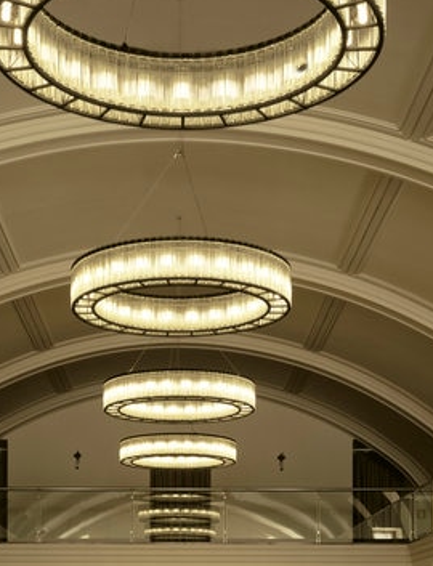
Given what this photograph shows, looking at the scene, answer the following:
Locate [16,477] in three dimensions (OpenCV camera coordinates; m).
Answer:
(-4.32, 4.19, 28.96)

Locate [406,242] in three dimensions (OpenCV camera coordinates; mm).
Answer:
(2445, -518, 17232)

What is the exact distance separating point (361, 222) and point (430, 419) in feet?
28.0

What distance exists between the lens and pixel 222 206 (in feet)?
55.8

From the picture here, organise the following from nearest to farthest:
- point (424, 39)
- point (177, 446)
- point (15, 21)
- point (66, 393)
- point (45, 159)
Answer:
point (15, 21), point (424, 39), point (45, 159), point (177, 446), point (66, 393)

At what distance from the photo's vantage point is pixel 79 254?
18706 millimetres

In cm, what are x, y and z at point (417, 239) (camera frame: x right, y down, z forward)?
(255, -55, 1695)

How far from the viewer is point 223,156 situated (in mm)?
15485

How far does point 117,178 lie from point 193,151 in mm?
1196

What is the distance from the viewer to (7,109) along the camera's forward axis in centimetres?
1349

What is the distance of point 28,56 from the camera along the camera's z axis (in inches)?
328

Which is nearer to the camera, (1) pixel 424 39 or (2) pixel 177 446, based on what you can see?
(1) pixel 424 39

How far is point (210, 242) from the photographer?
12517 millimetres

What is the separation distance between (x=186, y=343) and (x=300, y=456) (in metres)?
5.12

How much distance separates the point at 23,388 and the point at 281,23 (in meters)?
17.3

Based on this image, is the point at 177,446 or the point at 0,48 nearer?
the point at 0,48

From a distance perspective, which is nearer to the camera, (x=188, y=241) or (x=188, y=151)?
(x=188, y=241)

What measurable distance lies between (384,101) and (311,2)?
7.44 ft

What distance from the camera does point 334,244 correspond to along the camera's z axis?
18.1 m

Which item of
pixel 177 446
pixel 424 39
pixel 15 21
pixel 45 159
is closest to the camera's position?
pixel 15 21

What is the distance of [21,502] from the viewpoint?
932 inches

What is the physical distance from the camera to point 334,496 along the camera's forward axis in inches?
941

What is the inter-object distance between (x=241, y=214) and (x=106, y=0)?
20.3ft
